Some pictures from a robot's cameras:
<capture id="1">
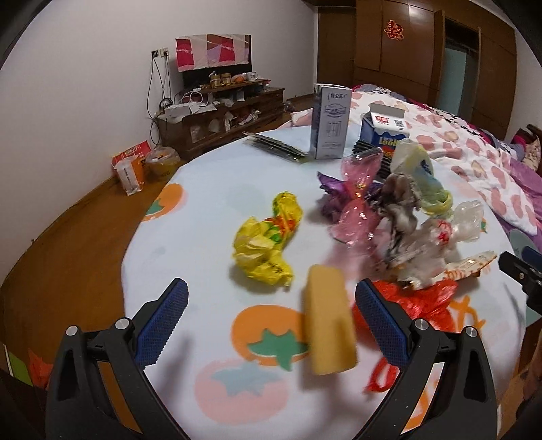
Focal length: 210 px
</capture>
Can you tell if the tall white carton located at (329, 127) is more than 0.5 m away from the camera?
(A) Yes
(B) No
B
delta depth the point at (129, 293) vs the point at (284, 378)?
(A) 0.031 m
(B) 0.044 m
B
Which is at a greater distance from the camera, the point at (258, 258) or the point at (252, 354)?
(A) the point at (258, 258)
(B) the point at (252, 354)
A
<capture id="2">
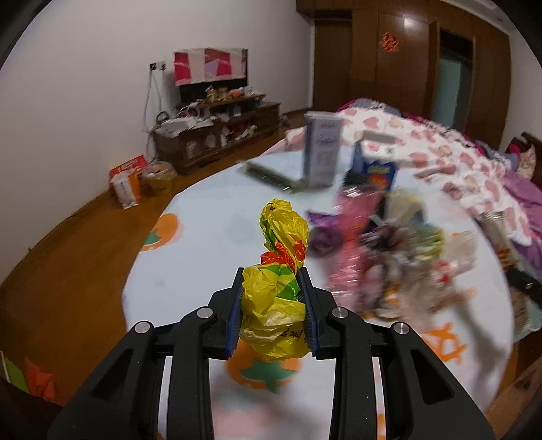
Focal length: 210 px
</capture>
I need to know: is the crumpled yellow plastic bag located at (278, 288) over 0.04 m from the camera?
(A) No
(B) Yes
B
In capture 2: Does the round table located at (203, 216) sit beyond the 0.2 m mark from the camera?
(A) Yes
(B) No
A
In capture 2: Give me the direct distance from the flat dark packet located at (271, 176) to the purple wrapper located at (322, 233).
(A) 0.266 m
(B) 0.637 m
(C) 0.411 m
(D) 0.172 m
D
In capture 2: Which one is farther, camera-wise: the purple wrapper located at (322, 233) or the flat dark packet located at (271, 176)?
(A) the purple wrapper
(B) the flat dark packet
B
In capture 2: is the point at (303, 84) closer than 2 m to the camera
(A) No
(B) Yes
A
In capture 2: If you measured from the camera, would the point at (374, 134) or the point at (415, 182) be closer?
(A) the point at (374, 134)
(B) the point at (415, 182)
A
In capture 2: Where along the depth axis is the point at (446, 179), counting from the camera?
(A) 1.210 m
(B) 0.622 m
B
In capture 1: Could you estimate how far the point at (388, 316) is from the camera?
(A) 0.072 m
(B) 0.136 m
A
